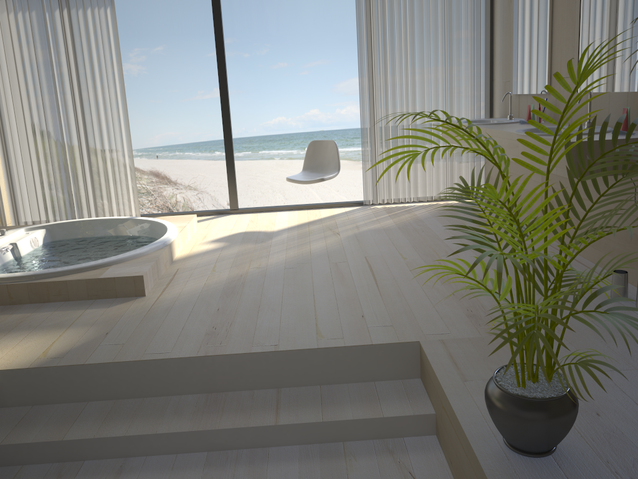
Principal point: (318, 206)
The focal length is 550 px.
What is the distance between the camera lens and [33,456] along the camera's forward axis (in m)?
2.10

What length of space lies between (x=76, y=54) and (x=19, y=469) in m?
3.73

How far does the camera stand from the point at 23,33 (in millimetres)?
4803

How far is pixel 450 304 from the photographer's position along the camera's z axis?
2750 millimetres

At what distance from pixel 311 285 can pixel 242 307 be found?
46 cm

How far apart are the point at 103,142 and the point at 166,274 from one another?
2016 mm

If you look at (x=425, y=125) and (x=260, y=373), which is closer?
(x=260, y=373)

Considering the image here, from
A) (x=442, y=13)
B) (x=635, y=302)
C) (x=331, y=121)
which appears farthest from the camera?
(x=331, y=121)

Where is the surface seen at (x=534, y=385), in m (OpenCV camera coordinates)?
(0.62, 0.51, 1.57)

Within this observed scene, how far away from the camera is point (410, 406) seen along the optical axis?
2190mm

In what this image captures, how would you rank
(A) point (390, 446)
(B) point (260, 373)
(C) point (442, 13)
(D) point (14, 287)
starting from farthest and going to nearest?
(C) point (442, 13), (D) point (14, 287), (B) point (260, 373), (A) point (390, 446)

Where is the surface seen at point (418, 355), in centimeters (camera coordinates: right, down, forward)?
(43, 64, 238)

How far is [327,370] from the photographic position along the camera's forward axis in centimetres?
237

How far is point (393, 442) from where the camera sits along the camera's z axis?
2.12 meters

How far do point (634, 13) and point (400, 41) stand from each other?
223 cm

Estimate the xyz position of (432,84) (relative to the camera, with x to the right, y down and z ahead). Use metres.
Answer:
(1.03, -1.11, 5.04)

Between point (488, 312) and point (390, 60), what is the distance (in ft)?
9.71

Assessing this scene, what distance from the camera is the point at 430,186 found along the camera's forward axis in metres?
5.17

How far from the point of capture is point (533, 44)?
163 inches

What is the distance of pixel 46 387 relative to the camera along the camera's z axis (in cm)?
234

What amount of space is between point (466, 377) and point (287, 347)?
76 cm

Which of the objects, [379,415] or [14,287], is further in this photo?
[14,287]

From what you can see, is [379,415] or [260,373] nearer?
[379,415]
